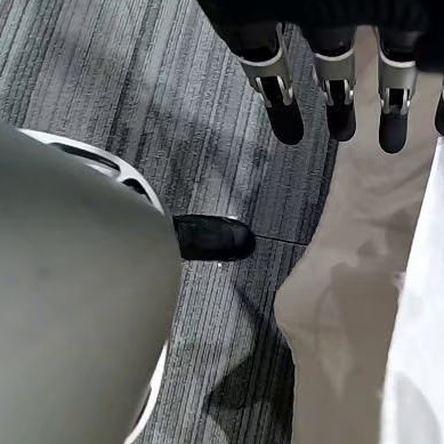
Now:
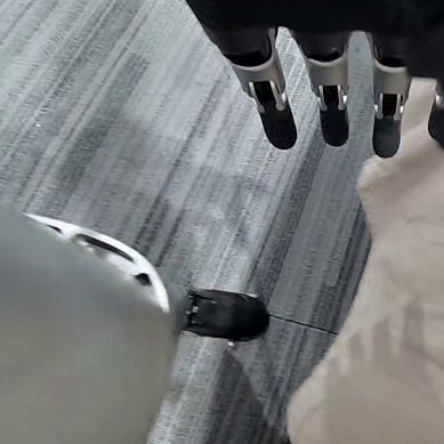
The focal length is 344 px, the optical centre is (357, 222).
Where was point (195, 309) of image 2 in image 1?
[178, 233]
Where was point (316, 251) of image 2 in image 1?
[293, 168]
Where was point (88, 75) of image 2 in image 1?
out of view
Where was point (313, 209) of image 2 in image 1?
hidden
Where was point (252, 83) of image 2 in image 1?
on the gripper
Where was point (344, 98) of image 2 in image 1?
on the gripper
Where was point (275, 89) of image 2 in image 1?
on the gripper
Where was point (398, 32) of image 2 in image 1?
on the gripper
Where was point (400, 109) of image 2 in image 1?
on the gripper
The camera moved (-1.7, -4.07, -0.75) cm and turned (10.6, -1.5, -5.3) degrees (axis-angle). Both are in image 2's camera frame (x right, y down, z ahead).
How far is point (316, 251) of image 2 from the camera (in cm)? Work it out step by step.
In image 1: (293, 168)
Lens distortion: small
Without the rotation = (293, 168) rotated by (-10.6, 1.5, 5.3) degrees = (305, 227)
Parallax in y = 227 − 251 = -24 px
Pixels from centre = 227 − 222 = 5 px
Depth = (focal length × move down − pixels from centre × move ahead) / parallax = (344 × (-4.07) − 5 × (-0.75)) / (-24) = (-1400.08 − (-3.75)) / (-24) = -1396.33 / (-24) = 58.2 cm
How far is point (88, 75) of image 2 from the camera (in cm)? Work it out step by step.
In image 1: out of view, so can't triangulate
Estimated depth ≈ 54.4 cm
